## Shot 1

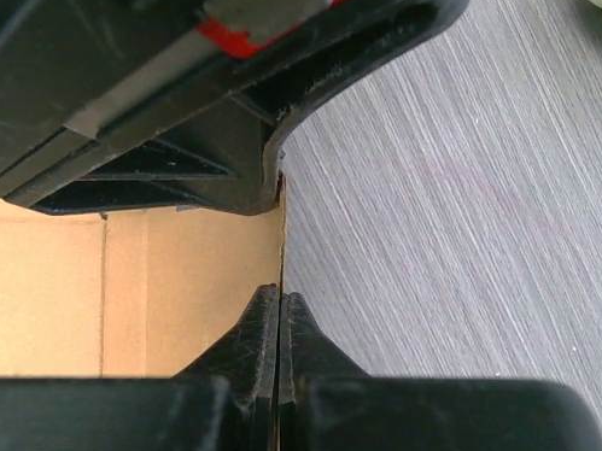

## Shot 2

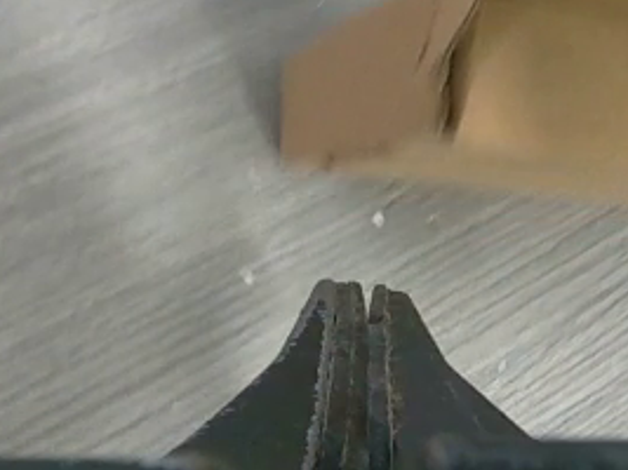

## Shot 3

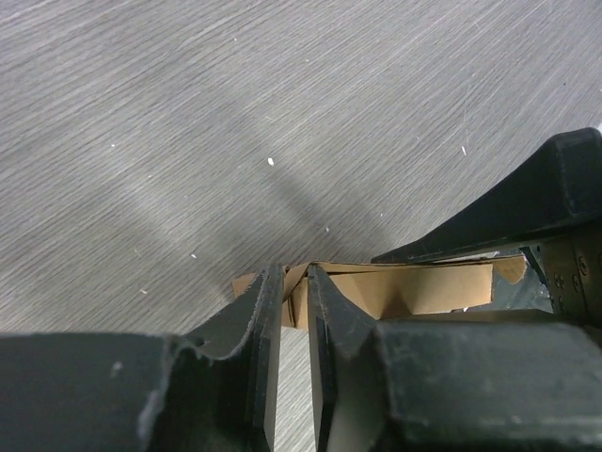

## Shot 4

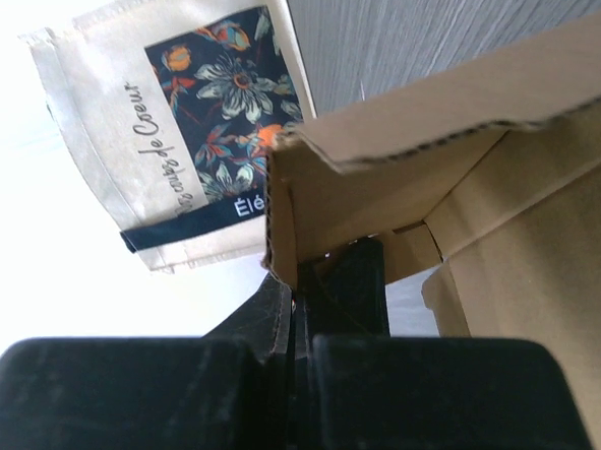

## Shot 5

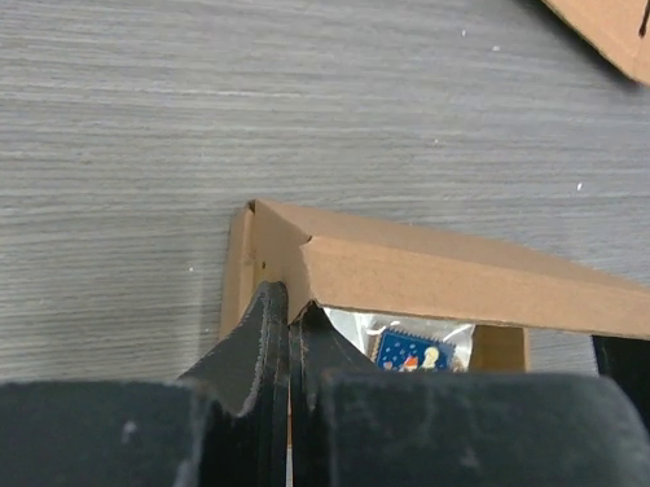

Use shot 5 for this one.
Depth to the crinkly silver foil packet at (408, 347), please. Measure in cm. 22.9 cm
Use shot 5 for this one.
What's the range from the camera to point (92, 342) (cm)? 19.0 cm
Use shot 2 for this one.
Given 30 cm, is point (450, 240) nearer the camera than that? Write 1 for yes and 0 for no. 1
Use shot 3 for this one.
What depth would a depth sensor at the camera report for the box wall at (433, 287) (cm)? 18.8 cm
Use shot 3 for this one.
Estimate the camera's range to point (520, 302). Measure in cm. 34.9 cm
